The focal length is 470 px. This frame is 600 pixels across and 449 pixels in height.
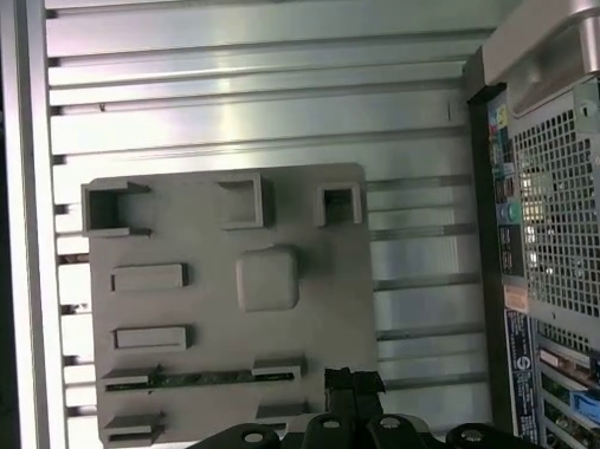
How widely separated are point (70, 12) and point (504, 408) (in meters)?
0.466

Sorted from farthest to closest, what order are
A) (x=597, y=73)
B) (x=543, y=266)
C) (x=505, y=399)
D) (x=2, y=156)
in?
(x=2, y=156) → (x=505, y=399) → (x=543, y=266) → (x=597, y=73)

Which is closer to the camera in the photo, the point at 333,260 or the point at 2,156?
the point at 333,260

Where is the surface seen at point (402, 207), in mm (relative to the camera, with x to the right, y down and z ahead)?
(82, -14, 372)

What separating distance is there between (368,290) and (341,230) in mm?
51

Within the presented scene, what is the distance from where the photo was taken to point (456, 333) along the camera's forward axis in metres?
0.369

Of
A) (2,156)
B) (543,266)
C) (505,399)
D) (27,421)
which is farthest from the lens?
(2,156)

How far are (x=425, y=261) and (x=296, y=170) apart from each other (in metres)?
0.125

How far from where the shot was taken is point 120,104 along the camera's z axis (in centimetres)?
38.1

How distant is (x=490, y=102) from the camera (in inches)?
13.64

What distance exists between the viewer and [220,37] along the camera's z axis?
378mm

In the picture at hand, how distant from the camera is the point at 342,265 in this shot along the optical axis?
36.6 centimetres

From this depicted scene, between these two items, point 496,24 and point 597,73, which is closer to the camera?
point 597,73

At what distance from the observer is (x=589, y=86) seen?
0.219 m

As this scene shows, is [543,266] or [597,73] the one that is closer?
[597,73]

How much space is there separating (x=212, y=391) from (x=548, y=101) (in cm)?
30.9

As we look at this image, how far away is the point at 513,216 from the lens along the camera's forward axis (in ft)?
1.062

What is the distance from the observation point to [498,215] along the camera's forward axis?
34.8cm

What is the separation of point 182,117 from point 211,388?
0.701ft

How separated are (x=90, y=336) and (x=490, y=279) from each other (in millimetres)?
314

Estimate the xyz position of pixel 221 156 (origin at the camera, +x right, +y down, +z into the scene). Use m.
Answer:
(-0.062, -0.054, 0.376)

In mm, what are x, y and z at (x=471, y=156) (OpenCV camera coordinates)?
(138, -55, 369)

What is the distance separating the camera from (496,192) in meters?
0.350
